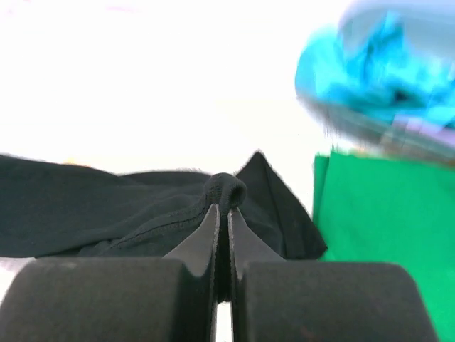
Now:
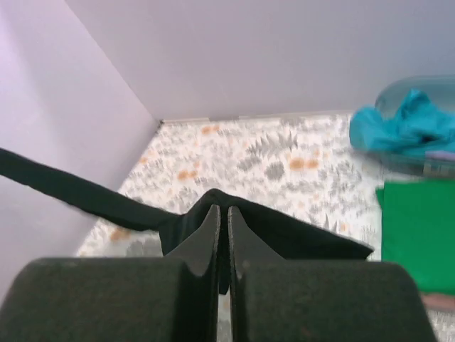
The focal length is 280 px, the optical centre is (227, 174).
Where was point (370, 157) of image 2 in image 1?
[314, 105]
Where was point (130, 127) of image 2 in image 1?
out of view
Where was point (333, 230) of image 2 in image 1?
hidden
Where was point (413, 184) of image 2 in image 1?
[367, 160]
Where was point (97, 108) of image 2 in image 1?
out of view
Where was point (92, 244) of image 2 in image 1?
out of view
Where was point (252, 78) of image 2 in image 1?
out of view
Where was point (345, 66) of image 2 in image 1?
out of view
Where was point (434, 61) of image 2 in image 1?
out of view
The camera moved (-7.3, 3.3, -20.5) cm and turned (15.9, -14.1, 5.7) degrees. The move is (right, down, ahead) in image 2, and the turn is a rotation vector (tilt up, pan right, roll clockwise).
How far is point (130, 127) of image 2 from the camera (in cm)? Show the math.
Same point in image 1: out of view, so can't triangulate
Depth by eye ≈ 107.0 cm
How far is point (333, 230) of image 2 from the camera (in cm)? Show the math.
Same point in image 1: hidden, so can't triangulate
Depth by eye ≈ 57.9 cm
